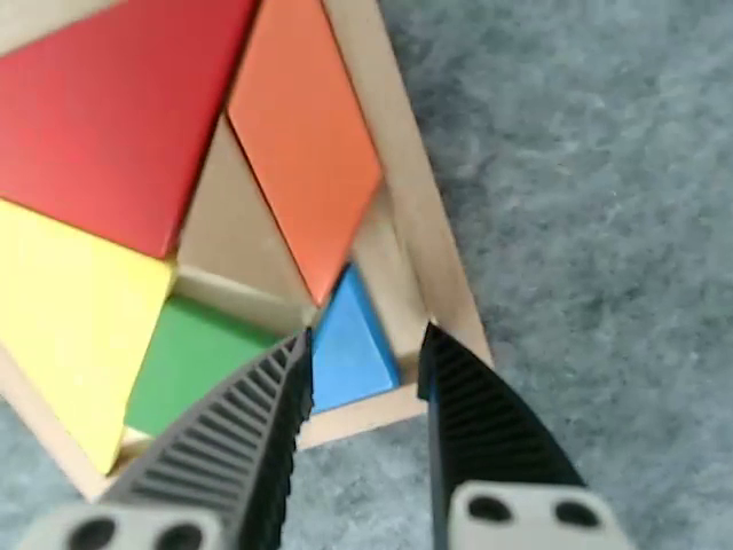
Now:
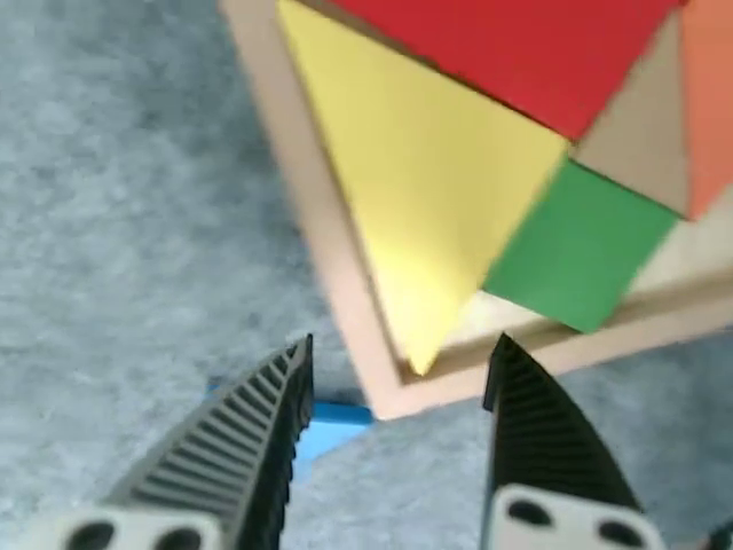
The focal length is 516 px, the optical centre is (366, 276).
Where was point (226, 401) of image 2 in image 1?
on the gripper
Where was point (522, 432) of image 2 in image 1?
on the gripper
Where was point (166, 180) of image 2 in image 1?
out of view
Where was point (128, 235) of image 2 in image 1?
out of view
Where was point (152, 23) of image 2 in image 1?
out of view
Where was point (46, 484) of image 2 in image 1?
out of view
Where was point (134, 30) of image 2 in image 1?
out of view
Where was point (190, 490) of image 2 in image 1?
on the gripper
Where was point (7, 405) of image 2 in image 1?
out of view
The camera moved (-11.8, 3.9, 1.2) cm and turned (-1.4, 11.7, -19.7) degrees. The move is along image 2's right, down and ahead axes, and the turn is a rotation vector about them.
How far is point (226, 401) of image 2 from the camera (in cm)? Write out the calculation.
Match in image 1: it moves with the camera, so can't triangulate
Depth: about 9.8 cm
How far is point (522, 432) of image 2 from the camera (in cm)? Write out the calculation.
Match in image 1: it moves with the camera, so can't triangulate
Depth: about 9.1 cm
